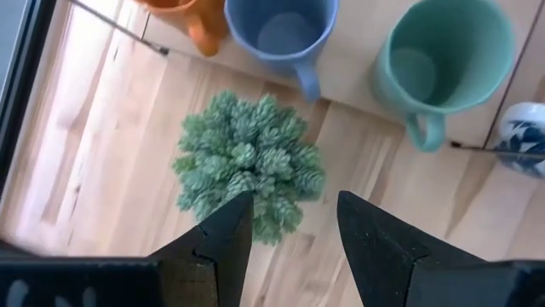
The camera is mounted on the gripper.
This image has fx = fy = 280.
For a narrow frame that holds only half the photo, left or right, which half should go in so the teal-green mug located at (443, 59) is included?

right

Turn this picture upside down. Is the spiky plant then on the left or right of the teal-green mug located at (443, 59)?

right

